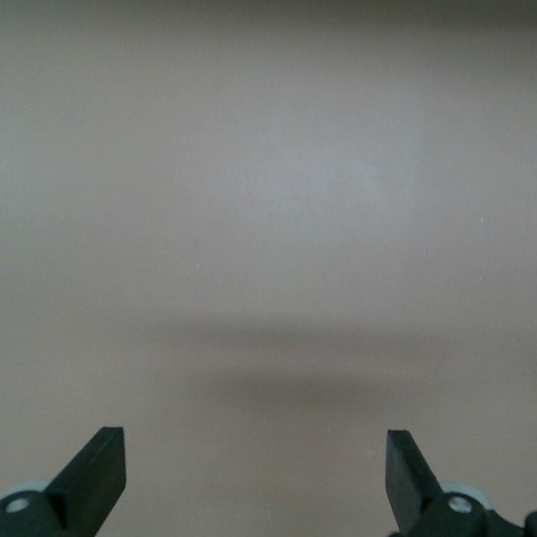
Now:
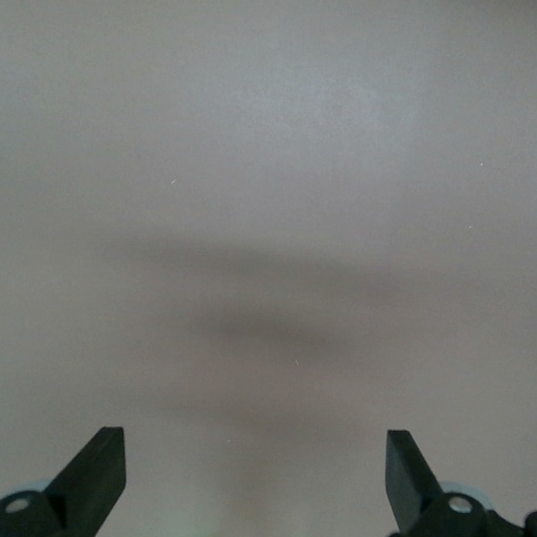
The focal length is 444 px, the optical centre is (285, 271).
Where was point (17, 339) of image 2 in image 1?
[59, 427]
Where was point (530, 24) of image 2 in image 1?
[505, 94]
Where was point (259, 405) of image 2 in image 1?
[296, 476]
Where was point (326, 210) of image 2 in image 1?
[340, 278]
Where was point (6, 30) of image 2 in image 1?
[49, 151]
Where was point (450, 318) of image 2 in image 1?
[476, 370]
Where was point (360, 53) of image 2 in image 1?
[355, 135]
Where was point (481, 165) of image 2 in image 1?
[482, 221]
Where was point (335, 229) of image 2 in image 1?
[351, 294]
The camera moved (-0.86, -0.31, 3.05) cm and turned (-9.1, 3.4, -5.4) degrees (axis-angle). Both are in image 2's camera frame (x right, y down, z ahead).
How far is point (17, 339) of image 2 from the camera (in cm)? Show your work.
Same point in image 1: (59, 427)
Lens distortion: small
With the camera's turn undone = (59, 427) rotated by (9.1, -3.4, 5.4) degrees = (24, 333)
Disparity in x = 24 - 17 = 7 px, too small to triangulate
Depth ≈ 58.5 cm
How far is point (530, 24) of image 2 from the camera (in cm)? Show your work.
Same point in image 1: (505, 94)
Lens distortion: small
With the camera's turn undone = (505, 94) rotated by (9.1, -3.4, 5.4) degrees = (508, 35)
Disparity in x = 508 - 530 = -22 px
Pixels from centre = 508 - 285 = 223 px
Depth = (focal length × move right - pixels from centre × move ahead) / disparity = (444 × (-0.86) - 223 × 3.05) / (-22) = (-381.84 - 680.15) / (-22) = -1061.99 / (-22) = 48.3 cm
